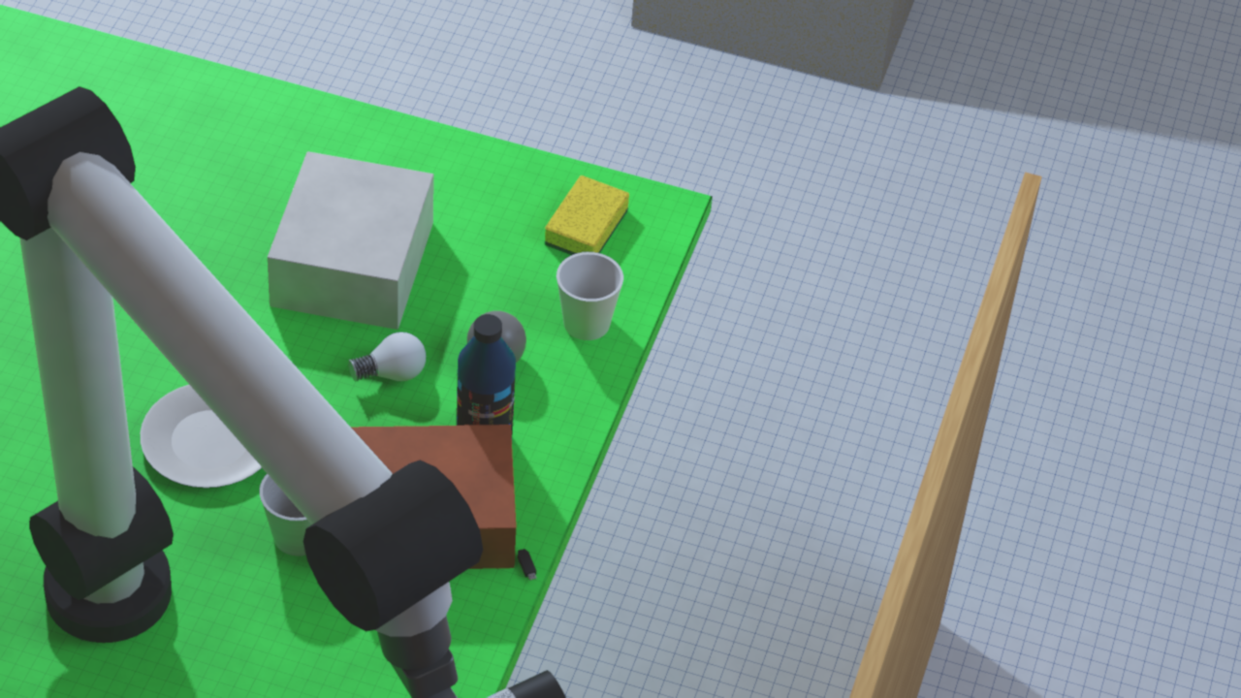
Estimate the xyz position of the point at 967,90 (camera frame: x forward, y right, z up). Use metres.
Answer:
(4.713, 0.544, 0.406)

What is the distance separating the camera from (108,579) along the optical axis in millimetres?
3015

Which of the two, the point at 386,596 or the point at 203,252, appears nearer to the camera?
the point at 386,596

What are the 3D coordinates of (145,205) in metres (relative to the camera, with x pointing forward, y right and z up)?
(2.606, -0.412, 0.125)

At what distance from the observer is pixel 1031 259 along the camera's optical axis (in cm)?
447.7

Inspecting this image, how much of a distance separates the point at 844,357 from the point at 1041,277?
348 mm

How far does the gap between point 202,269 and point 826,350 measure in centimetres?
188.8

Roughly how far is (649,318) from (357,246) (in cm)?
34.3

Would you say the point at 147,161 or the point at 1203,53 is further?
the point at 1203,53

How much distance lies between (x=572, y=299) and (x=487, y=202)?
0.821 ft

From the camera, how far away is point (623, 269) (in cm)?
346.9

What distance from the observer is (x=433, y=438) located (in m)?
3.19

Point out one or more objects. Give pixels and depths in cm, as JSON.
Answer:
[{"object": "cup", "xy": [588, 294], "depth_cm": 341.2}, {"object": "plate", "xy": [193, 442], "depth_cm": 325.8}]

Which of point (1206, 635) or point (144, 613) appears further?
point (1206, 635)

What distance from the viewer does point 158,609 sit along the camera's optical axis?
10.123 ft

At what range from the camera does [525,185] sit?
355.1cm

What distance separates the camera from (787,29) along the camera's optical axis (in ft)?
15.30

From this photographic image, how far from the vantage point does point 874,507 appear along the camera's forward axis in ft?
13.60
